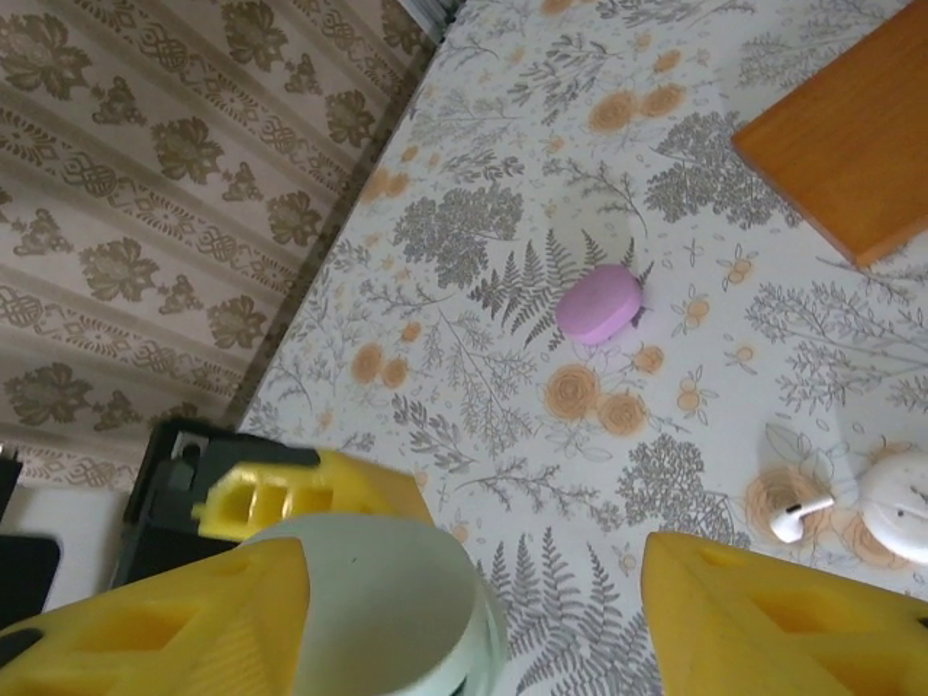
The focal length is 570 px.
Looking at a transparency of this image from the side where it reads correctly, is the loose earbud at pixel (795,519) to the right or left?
right
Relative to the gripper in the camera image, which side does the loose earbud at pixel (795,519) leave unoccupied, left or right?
left
